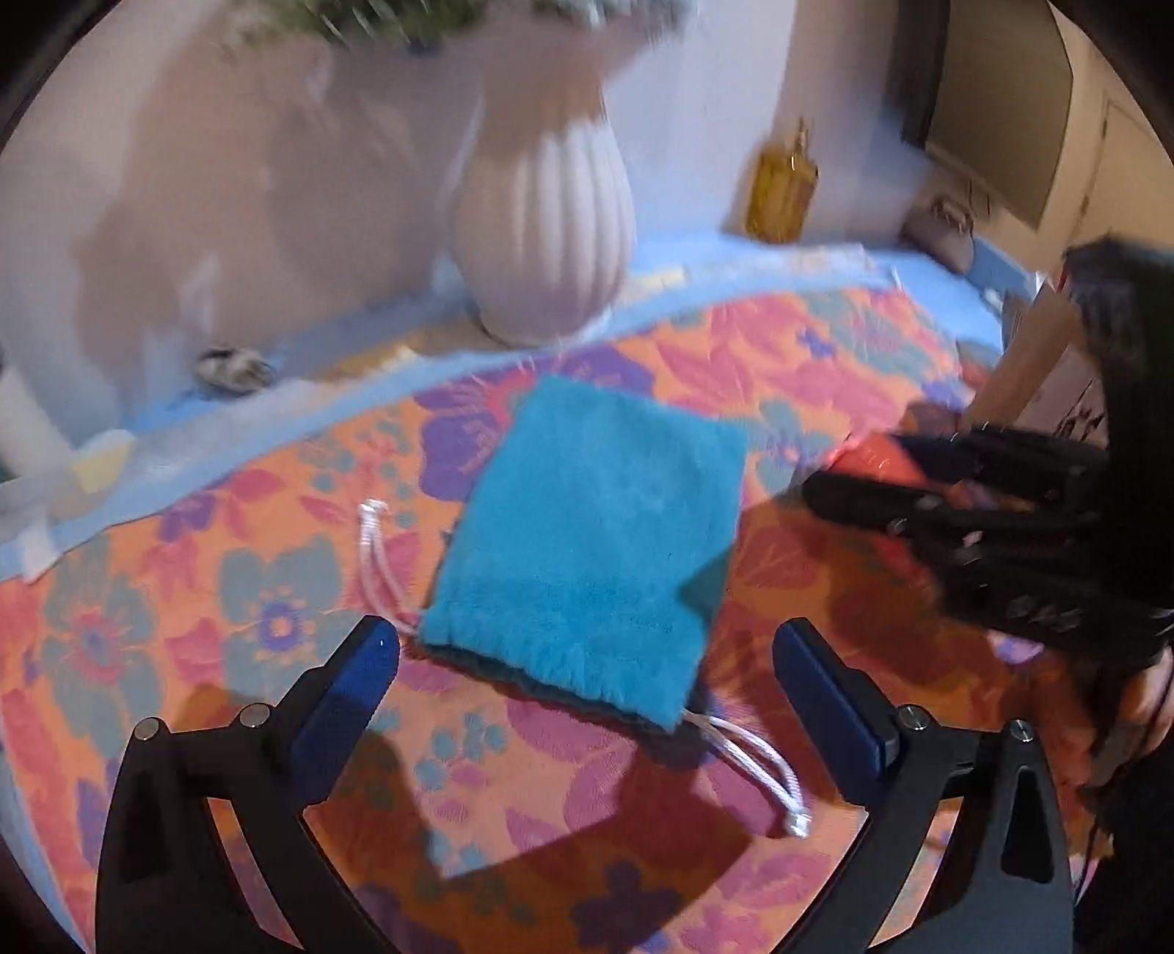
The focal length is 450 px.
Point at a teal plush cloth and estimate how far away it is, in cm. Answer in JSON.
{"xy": [580, 584], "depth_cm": 14.1}
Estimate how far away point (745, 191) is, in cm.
33.3
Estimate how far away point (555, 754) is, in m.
0.116
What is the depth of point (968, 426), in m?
0.202
